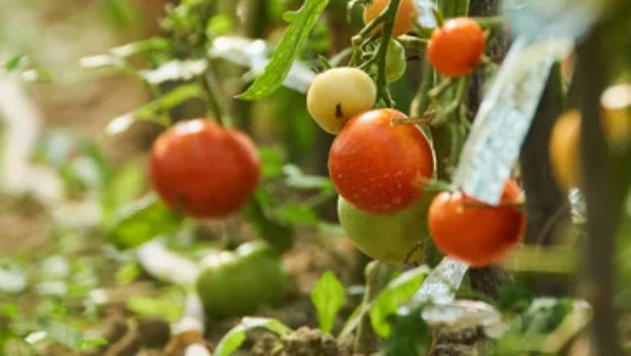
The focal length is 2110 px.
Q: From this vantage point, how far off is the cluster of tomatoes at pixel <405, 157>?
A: ~104.3 centimeters
